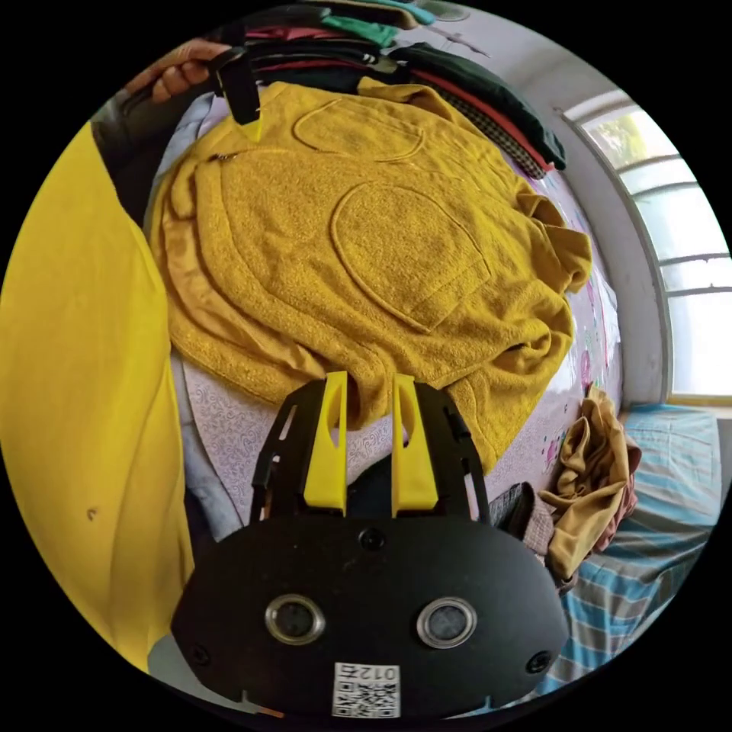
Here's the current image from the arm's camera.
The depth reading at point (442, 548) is 4.1 centimeters.
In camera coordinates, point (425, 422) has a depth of 8.6 centimeters.
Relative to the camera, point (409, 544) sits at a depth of 4.2 centimeters.
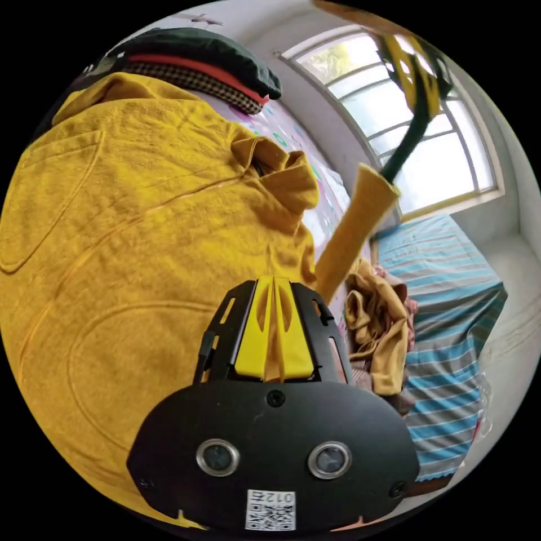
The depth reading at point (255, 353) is 6.5 centimeters.
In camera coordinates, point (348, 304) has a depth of 57.3 centimeters.
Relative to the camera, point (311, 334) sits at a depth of 7.3 centimeters.
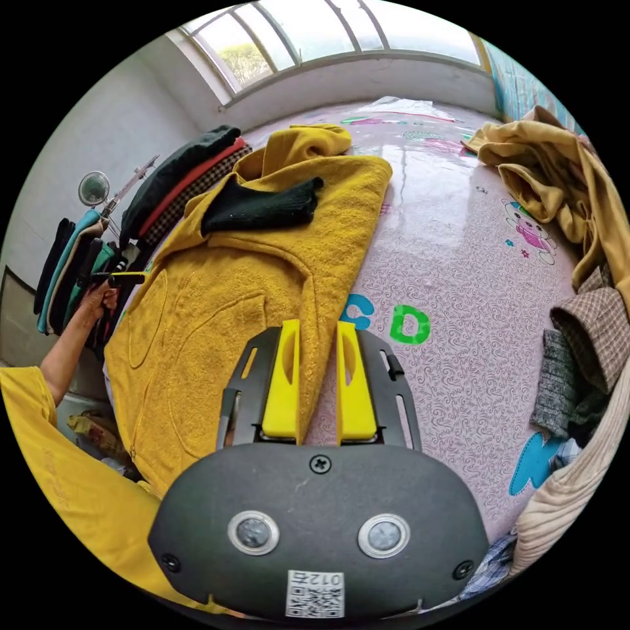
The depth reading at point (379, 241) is 22.6 centimeters.
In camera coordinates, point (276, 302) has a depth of 21.7 centimeters.
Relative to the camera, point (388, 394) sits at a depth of 7.1 centimeters.
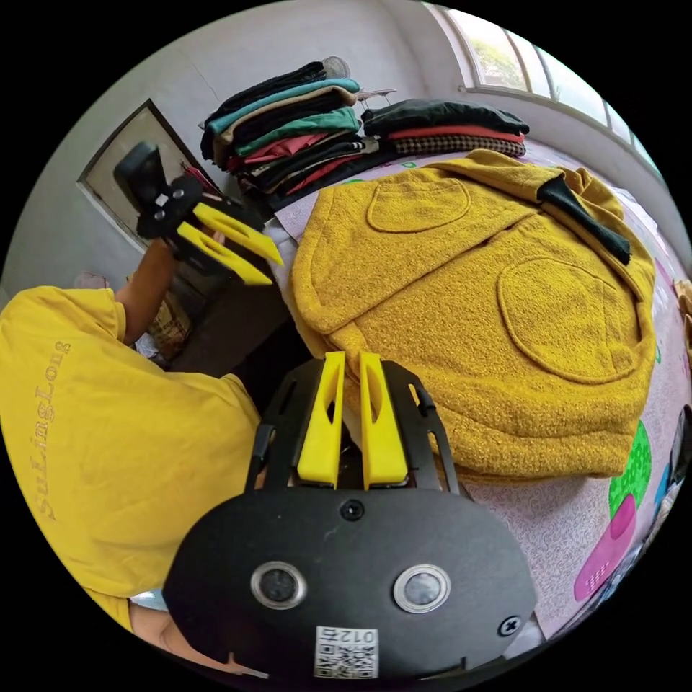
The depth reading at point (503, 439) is 10.7 centimeters.
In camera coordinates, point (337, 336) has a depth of 19.1 centimeters.
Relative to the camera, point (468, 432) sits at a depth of 12.1 centimeters.
